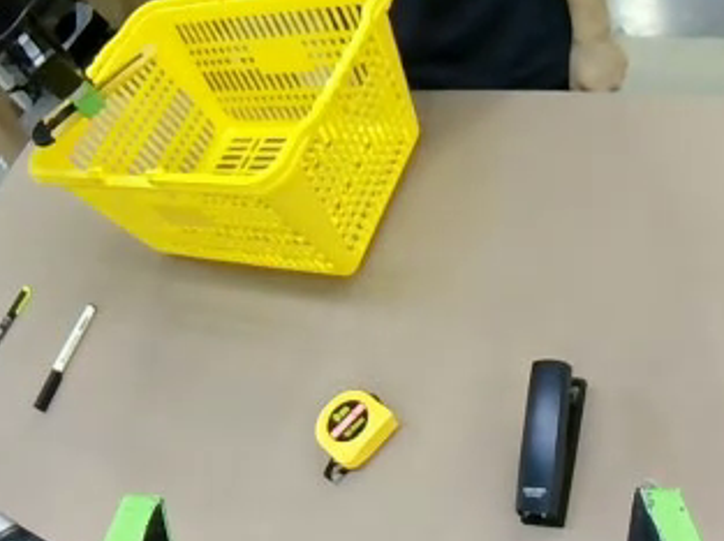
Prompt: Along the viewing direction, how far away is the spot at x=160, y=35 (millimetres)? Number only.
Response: 913

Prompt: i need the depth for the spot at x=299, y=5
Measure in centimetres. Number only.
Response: 81.0

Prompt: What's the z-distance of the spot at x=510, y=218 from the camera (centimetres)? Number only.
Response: 75.9

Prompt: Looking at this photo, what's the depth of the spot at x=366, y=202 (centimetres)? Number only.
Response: 78.0

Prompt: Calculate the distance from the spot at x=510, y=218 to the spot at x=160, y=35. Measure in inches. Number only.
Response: 17.8

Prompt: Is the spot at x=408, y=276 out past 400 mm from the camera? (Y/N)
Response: Y

